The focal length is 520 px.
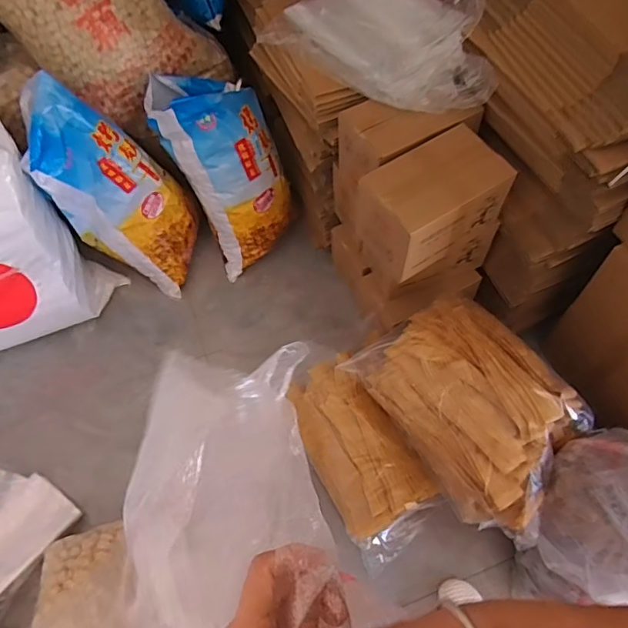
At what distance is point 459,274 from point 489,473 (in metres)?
0.53

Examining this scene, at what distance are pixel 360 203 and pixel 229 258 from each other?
23.88 inches

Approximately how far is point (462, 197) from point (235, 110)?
634 millimetres

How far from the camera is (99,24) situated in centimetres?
129.0

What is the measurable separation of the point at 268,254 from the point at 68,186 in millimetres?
600

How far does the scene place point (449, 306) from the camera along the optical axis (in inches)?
47.09

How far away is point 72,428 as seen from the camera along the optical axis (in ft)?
4.65

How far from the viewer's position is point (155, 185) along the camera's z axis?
1.45m

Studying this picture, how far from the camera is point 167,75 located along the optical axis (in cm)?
138.1

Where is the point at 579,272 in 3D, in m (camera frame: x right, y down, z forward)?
(0.601, -0.095, 1.179)

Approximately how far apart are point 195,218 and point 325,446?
30.86 inches

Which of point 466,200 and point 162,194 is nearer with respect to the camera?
point 466,200

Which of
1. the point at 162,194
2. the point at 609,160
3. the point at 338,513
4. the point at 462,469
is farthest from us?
the point at 162,194

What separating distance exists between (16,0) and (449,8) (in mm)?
1008

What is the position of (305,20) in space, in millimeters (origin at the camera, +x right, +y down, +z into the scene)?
(-22, -734, 1303)

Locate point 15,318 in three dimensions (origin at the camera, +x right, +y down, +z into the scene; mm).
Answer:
(-781, 11, 1366)

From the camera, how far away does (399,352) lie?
3.792 feet

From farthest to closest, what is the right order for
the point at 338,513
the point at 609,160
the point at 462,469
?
1. the point at 338,513
2. the point at 462,469
3. the point at 609,160

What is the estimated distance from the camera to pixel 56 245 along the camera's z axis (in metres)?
1.35

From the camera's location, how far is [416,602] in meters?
1.23

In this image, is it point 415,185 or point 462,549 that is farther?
point 462,549

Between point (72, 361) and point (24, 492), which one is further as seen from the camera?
point (72, 361)

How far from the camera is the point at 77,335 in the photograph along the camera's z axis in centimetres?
153.4
